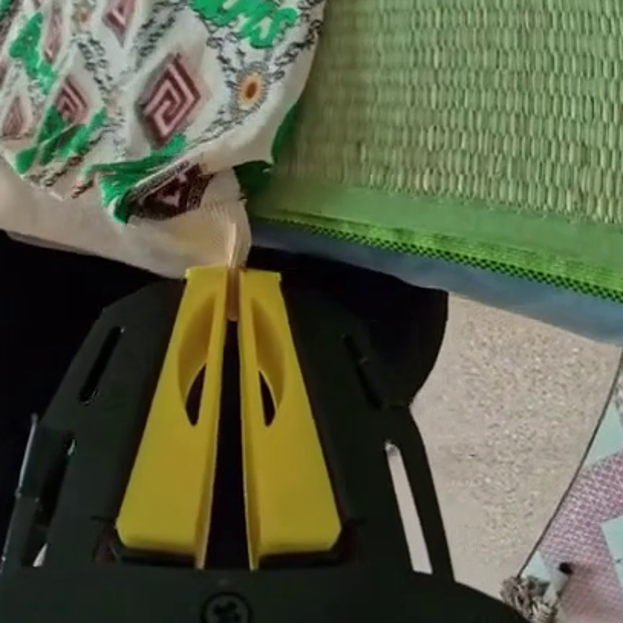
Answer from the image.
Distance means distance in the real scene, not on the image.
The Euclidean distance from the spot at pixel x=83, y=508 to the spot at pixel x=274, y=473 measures 0.03 metres.
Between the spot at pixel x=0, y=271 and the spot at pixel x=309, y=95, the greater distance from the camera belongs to the spot at pixel x=0, y=271.
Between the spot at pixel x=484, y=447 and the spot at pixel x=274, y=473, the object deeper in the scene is the spot at pixel x=484, y=447.
